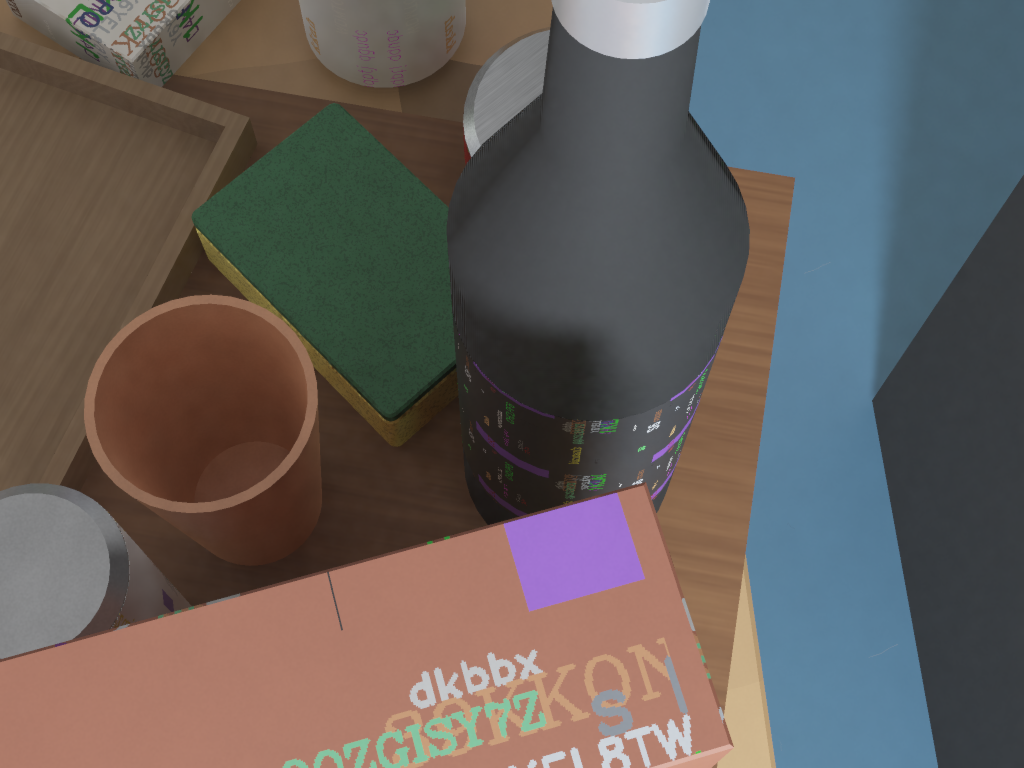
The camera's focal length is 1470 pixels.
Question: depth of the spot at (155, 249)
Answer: The spot at (155, 249) sits about 569 mm away.

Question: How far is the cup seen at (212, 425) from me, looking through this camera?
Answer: 519 mm.

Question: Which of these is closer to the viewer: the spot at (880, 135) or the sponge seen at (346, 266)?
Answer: The sponge seen at (346, 266), I think.

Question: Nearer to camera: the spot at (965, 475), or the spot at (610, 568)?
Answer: That would be the spot at (610, 568).

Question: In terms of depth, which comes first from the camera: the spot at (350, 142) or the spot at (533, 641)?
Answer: That's the spot at (533, 641).

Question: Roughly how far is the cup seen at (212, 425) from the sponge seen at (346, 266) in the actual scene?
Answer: It's about 74 mm.

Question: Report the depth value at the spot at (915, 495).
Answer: Roughly 1277 mm.

